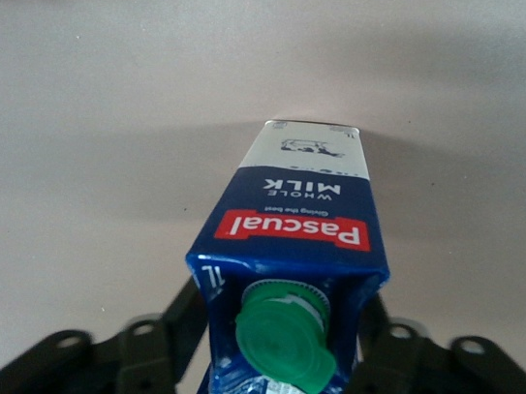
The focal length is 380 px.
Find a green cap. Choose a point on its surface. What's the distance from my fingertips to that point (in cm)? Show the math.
Where the fingertips would meet: at (281, 307), depth ≈ 16.4 cm
Green cap: at (281, 321), depth ≈ 11.6 cm
Forward = object depth − fingertip depth = 11.6 − 16.4 = -4.8 cm
Right of the fingertips ≈ 0.3 cm
Down from the fingertips ≈ -1.4 cm
Straight-line distance = √(forward² + right² + down²) = √((-4.8)² + 0.3² + (-1.4)²) = 5.0 cm
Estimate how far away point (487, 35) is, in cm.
26.9
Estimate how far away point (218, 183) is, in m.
0.321
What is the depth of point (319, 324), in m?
0.118
